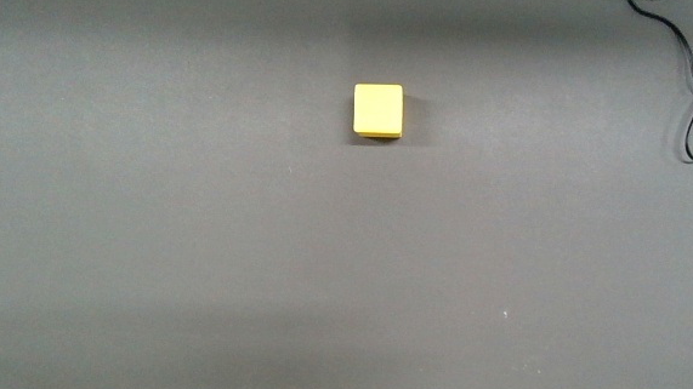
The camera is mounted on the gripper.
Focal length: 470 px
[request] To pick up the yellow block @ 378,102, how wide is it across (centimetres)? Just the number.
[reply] 5.0
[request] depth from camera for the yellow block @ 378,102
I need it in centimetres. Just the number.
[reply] 49.1
